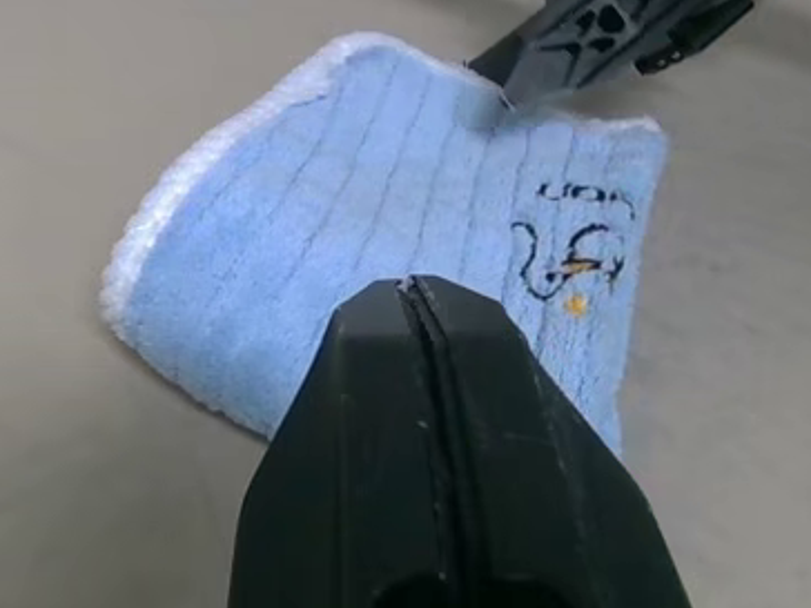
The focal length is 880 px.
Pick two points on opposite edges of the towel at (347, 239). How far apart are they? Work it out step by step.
Actual size ≈ 13.5 cm
Endpoints: (140, 208), (636, 283)
Size in pixels = √((636 - 140)² + (283 - 208)²) = 502 px
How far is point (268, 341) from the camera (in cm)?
21.1
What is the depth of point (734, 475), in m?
0.219
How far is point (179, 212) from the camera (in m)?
0.225
